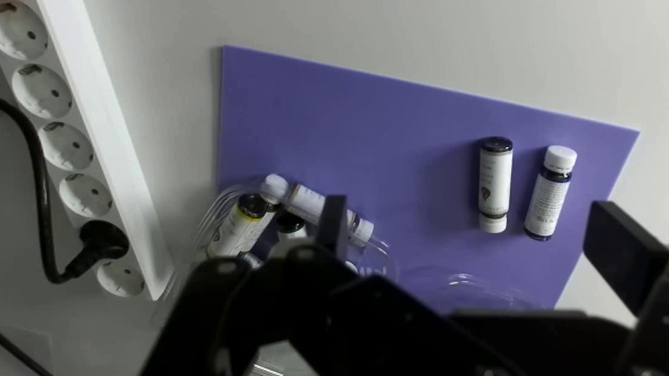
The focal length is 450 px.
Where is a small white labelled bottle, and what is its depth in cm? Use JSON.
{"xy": [552, 185], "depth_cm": 34.5}
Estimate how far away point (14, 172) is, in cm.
38.0
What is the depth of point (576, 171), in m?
0.363
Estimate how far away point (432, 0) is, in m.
0.308
